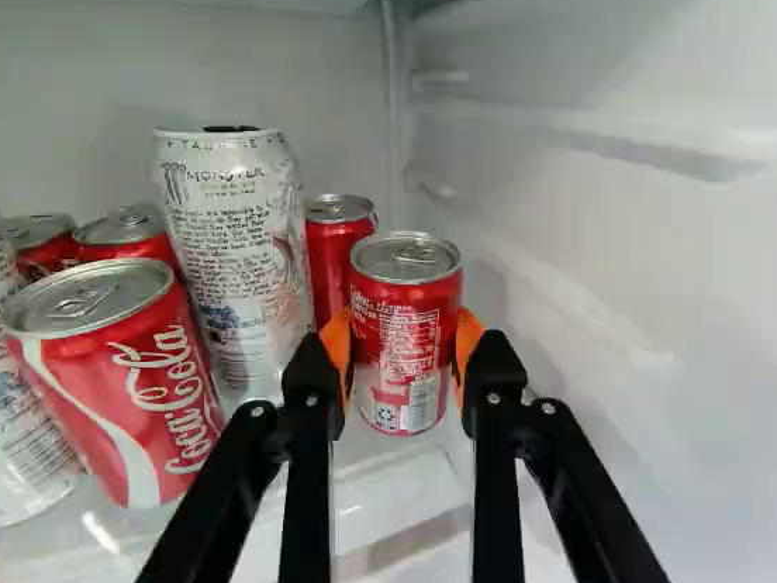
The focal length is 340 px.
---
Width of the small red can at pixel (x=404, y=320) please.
5.0 centimeters

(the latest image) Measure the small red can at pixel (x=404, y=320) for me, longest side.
10.9 centimeters

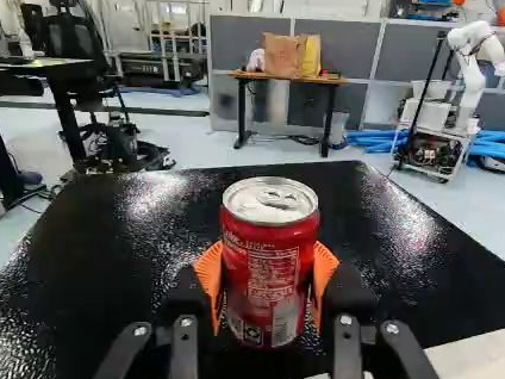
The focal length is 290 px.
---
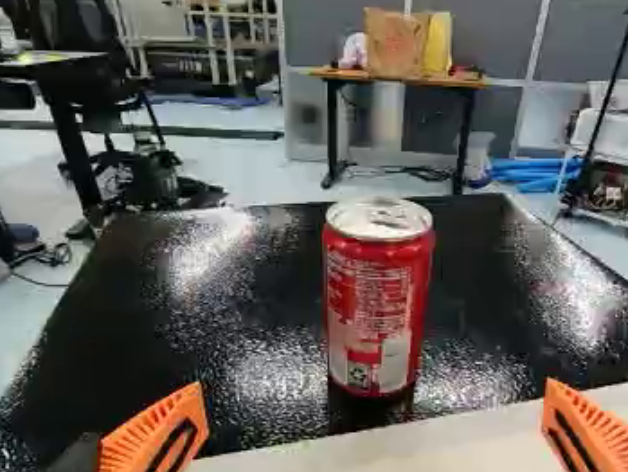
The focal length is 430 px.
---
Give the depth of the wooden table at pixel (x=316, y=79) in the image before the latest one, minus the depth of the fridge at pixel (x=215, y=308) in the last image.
204.9 centimeters

